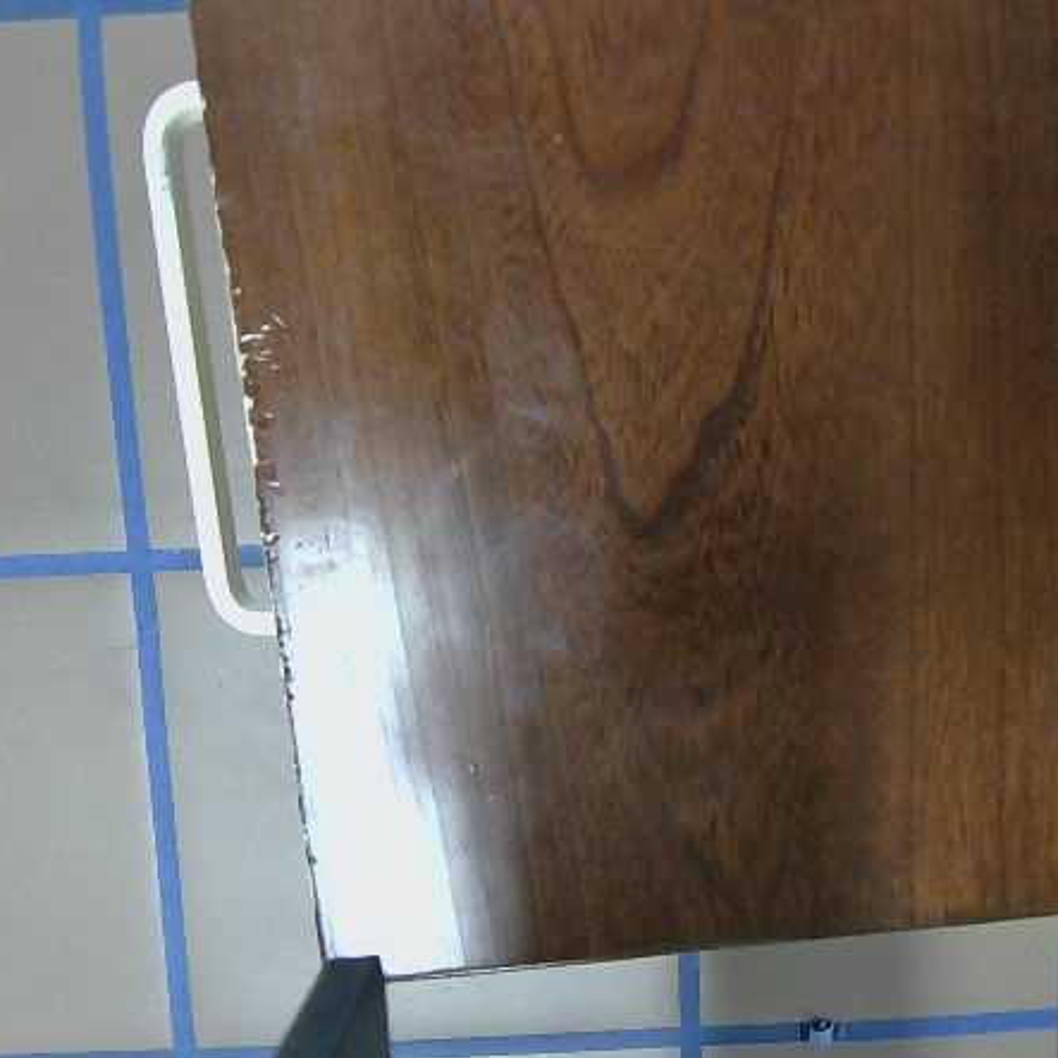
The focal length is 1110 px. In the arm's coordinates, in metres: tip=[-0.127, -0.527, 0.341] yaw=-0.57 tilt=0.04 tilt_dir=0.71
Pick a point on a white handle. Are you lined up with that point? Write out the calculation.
White handle: pixel (175, 118)
Going straight down, the gripper lands at: (673, 754)
Error right in the image ≈ -0.143 m
Error up in the image ≈ 0.186 m
Image right, in the arm's axes = (cos(yaw), sin(yaw)) = (cos(-0.57), sin(-0.57)) = (0.842, -0.540)
Image up, in the arm's axes = (-sin(yaw), cos(yaw)) = (0.540, 0.842)
Move = error right · image right + error up · image up = -0.143 · (0.842, -0.540) + 0.186 · (0.540, 0.842) = (-0.020, 0.234) m
Target = tip + move = (-0.127, -0.527) + (-0.020, 0.234) = (-0.147, -0.293) m
Length of the move = √((-0.020)² + 0.234²) = 0.235 m
Lined up (within 0.02 m)? 0.235 ≥ 0.02, so no
